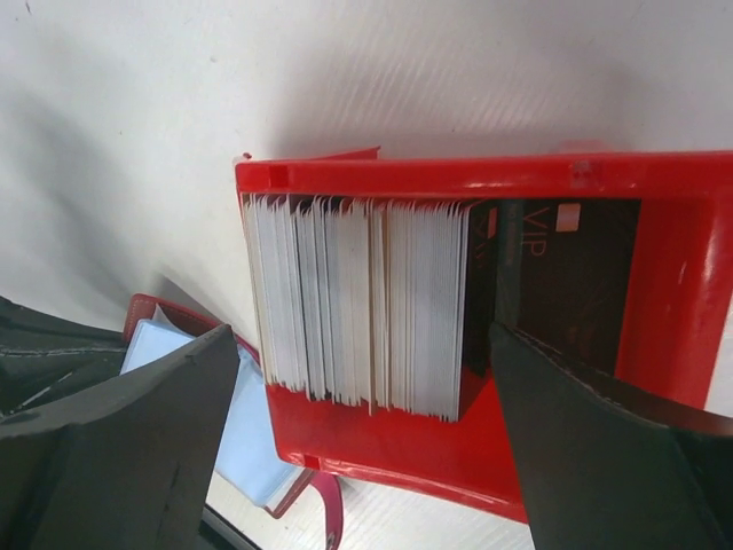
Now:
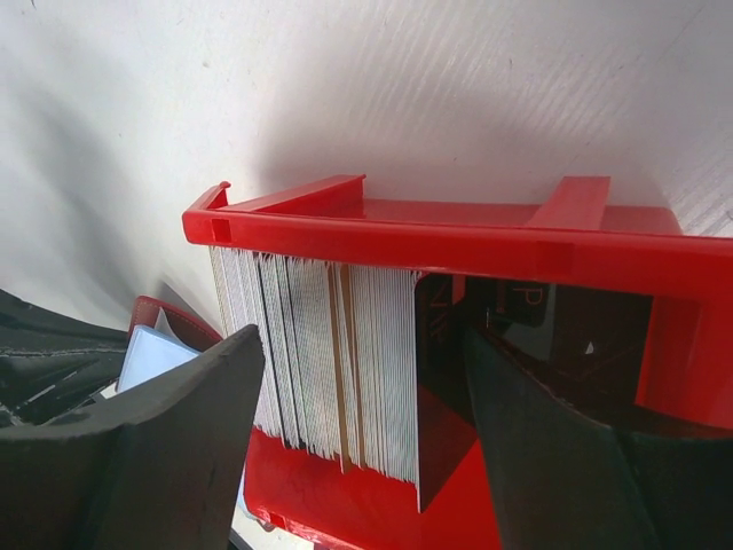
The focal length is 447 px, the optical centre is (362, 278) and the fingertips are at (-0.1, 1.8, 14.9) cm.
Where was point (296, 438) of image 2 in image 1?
[321, 389]
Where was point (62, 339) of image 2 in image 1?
[57, 339]
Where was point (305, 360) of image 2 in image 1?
[337, 309]
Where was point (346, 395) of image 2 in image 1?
[378, 339]
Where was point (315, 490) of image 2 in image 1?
[338, 437]
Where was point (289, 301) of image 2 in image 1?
[324, 247]
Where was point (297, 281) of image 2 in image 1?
[334, 227]
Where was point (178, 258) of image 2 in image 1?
[180, 250]
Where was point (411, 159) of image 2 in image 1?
[414, 133]
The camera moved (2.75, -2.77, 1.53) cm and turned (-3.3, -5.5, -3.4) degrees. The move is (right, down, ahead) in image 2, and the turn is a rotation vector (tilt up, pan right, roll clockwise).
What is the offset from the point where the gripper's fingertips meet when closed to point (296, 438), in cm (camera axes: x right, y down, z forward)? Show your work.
Same point in image 1: (321, 389)
Lens distortion: small
With the camera's turn undone = (321, 389) rotated by (3.3, 5.5, 3.4) degrees = (359, 360)
Disparity in y = 360 − 438 = -78 px
Pixels from centre = 360 − 278 = 82 px
Depth = (focal length × move down − pixels from centre × move ahead) / disparity = (447 × (-2.77) − 82 × 1.53) / (-78) = (-1238.19 − 125.46) / (-78) = -1363.65 / (-78) = 17.5 cm
Right of the camera = (x − centre x) × depth / focal length = (296 − 362) × 17.5 / 447 = -2.6 cm
Down from the camera = (y − centre y) × depth / focal length = (438 − 278) × 17.5 / 447 = 6.3 cm
Offset = (right, down, depth) − fingertips = (-2.6, 6.3, 17.5) − (-0.1, 1.8, 14.9) = (-2.5, 4.5, 2.6) cm
Between the fingers? no
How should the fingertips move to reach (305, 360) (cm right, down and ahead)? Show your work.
Same point in image 1: (337, 309)
Lens distortion: small
With the camera's turn undone = (337, 309) rotated by (3.3, 5.5, 3.4) degrees = (379, 283)
Disparity in y = 283 − 360 = -77 px
Pixels from centre = 283 − 278 = 5 px
Depth = (focal length × move down − pixels from centre × move ahead) / disparity = (447 × (-2.77) − 5 × 1.53) / (-77) = (-1238.19 − 7.65) / (-77) = -1245.84 / (-77) = 16.2 cm
Right of the camera = (x − centre x) × depth / focal length = (305 − 362) × 16.2 / 447 = -2.1 cm
Down from the camera = (y − centre y) × depth / focal length = (360 − 278) × 16.2 / 447 = 3.0 cm
Offset = (right, down, depth) − fingertips = (-2.1, 3.0, 16.2) − (-0.1, 1.8, 14.9) = (-2.0, 1.2, 1.3) cm
Between the fingers? maybe
